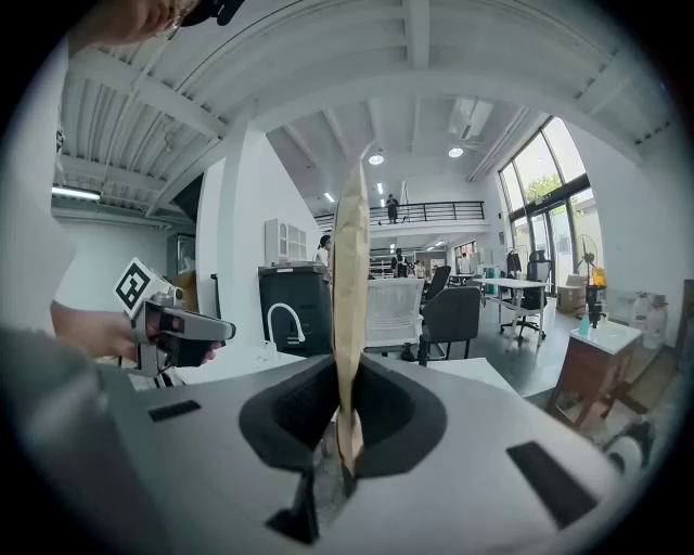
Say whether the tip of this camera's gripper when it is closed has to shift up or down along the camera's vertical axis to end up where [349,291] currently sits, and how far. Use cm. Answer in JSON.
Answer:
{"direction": "up", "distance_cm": 4.5}

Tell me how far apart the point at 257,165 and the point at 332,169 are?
17.281 ft

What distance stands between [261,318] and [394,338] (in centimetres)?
103.0

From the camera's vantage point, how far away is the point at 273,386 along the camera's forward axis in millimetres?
58

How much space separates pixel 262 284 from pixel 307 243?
8.747ft

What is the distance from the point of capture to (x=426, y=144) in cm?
423.0

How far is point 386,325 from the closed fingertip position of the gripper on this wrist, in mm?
1106

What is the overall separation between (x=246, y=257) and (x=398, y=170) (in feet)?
21.025

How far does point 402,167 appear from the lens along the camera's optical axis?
209.14 inches

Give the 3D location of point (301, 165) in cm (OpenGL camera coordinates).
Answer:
(-160.4, 395.2, -517.4)

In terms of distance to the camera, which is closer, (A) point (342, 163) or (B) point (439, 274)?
(B) point (439, 274)

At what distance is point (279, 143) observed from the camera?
424.2cm

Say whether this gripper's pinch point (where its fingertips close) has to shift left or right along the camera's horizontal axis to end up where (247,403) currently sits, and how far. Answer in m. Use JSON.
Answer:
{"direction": "left", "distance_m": 0.028}

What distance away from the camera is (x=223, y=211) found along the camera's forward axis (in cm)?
99.1

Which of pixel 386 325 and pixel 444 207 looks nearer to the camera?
pixel 386 325

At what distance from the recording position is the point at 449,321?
990 mm

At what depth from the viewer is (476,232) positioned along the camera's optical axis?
4936 millimetres

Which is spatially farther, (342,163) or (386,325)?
(342,163)

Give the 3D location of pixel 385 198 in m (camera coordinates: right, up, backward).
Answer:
(1.544, 2.985, -6.032)

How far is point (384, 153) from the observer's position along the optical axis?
495.0 cm

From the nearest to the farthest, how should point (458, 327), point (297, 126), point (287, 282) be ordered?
point (458, 327) < point (287, 282) < point (297, 126)

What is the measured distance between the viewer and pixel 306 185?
227.13 inches

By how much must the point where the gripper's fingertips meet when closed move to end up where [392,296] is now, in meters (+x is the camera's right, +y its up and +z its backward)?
(0.314, -0.096, -0.965)

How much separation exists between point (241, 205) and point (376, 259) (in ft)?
19.031

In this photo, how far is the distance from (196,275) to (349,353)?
2083 mm

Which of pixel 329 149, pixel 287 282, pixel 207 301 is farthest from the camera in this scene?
pixel 329 149

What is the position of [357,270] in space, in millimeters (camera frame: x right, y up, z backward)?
(5, 2, -75)
